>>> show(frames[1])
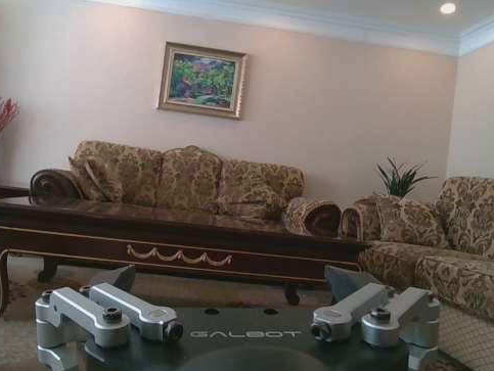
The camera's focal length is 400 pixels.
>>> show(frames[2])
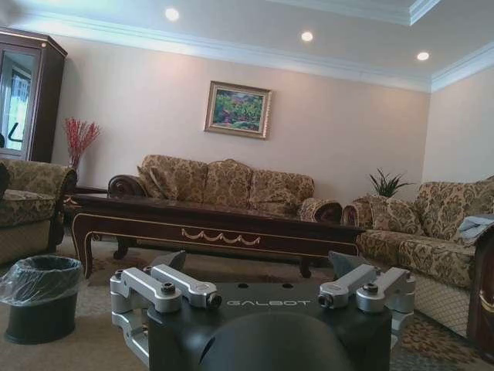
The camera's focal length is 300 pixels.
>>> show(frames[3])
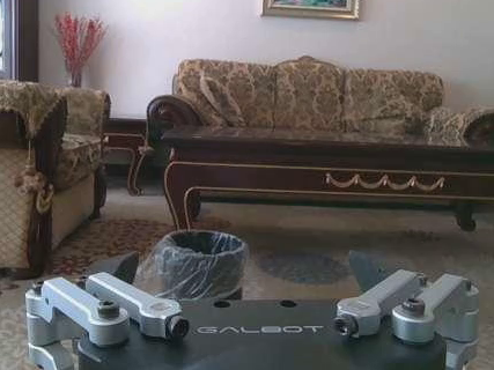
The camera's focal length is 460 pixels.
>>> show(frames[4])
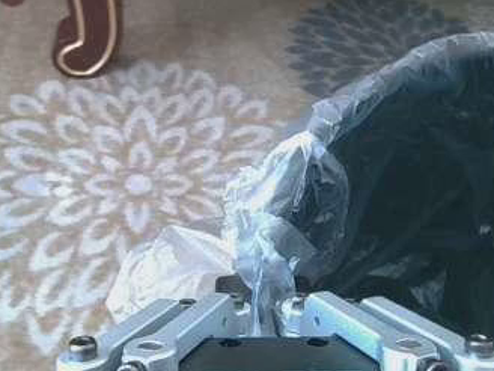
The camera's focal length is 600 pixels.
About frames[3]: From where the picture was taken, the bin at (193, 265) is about 1.12 m away.
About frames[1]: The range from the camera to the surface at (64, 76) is 3.60 m.
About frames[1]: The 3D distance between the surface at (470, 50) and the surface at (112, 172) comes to 3.67 m.
